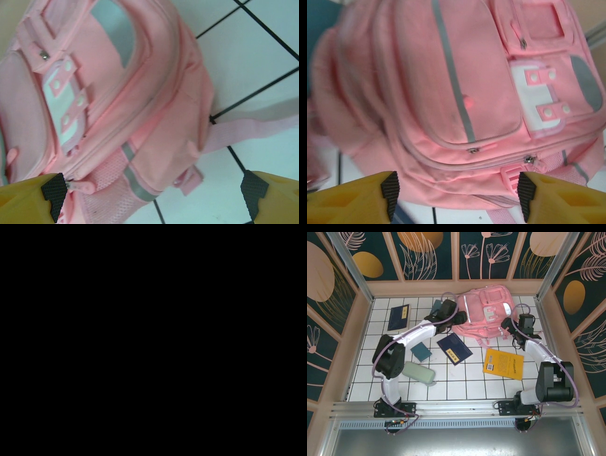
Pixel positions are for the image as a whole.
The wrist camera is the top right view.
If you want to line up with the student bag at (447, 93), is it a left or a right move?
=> left
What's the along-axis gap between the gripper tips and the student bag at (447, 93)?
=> 14 centimeters
